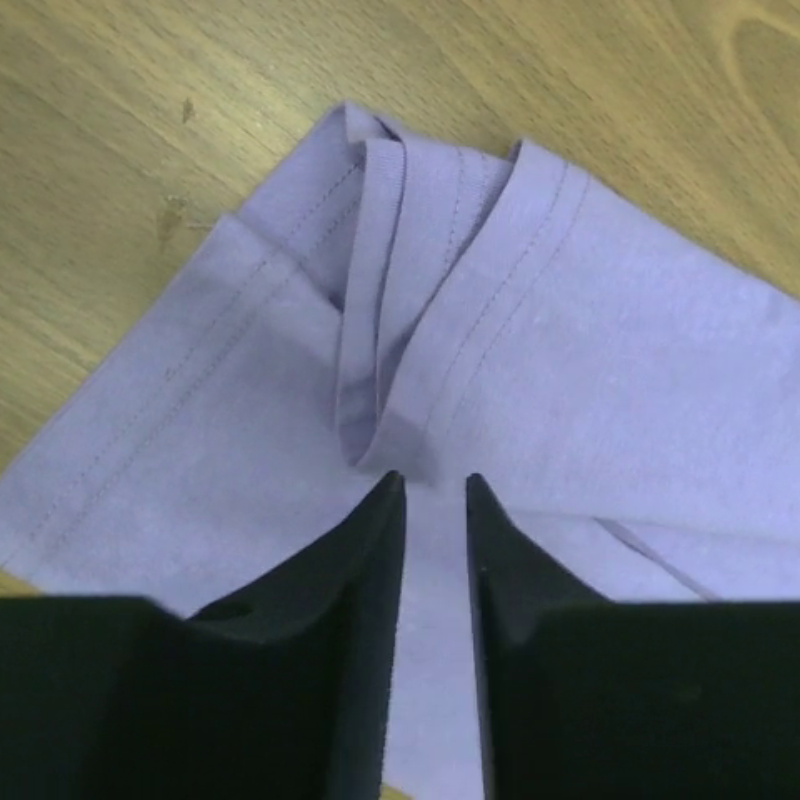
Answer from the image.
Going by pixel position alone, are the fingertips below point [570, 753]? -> no
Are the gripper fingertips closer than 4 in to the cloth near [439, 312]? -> yes
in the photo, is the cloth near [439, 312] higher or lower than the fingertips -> higher
